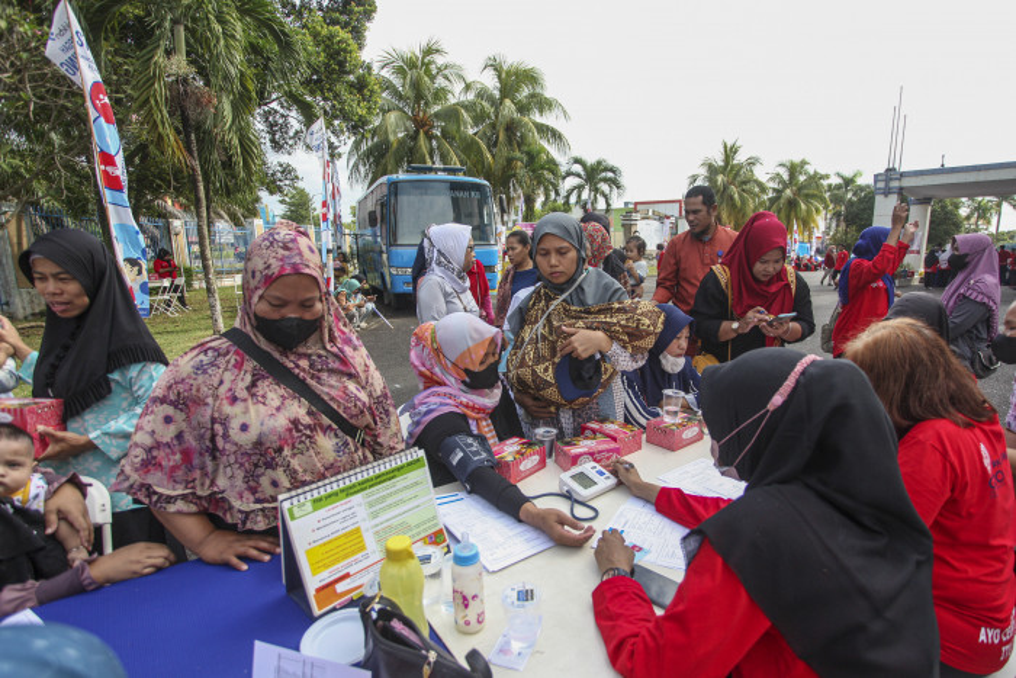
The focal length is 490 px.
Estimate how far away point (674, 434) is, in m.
2.389
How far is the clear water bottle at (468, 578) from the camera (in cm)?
125.1
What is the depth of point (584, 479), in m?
1.934
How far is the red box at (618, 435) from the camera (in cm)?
230.7
